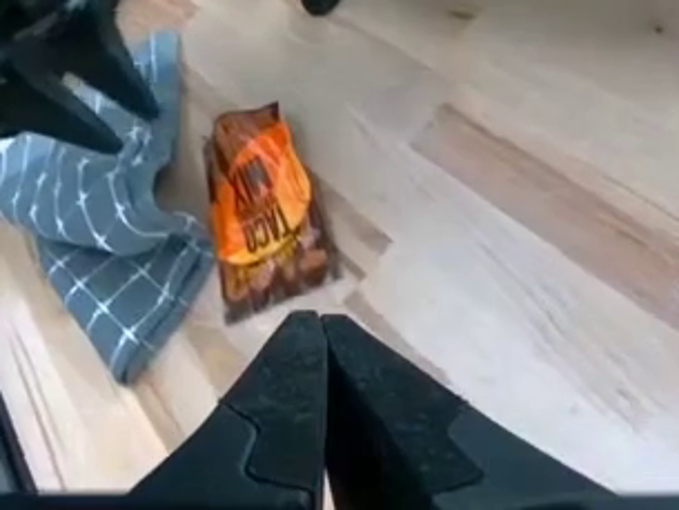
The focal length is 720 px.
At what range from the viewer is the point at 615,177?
0.338 meters

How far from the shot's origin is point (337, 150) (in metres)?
0.427

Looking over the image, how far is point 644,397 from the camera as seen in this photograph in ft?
0.990

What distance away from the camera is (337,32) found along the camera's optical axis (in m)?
0.462

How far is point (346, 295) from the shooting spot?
38.9cm

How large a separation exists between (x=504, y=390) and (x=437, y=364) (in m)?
0.034

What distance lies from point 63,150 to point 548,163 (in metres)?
0.340

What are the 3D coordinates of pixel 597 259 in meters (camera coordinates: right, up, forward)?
(0.111, -0.001, 0.329)

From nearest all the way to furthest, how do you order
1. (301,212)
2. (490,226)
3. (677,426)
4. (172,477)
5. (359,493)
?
(172,477) → (359,493) → (677,426) → (490,226) → (301,212)

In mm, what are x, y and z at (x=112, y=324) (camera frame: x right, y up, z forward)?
(-145, -44, 447)

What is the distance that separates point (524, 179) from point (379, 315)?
9.7cm

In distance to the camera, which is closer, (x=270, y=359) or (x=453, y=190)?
(x=270, y=359)

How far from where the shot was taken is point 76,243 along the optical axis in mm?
462

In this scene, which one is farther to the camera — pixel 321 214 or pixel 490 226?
pixel 321 214

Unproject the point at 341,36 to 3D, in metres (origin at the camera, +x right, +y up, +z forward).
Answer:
(0.000, 0.140, 0.459)

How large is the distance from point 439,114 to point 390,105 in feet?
0.109

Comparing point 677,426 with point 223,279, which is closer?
point 677,426

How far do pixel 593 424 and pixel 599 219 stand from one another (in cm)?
8.9

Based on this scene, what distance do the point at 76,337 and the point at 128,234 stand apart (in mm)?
112

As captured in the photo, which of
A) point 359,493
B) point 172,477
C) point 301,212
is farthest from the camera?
point 301,212

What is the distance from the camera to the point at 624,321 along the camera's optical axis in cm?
31.5

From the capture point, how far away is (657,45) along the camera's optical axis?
1.144 ft

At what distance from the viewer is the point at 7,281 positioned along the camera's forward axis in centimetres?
55.9
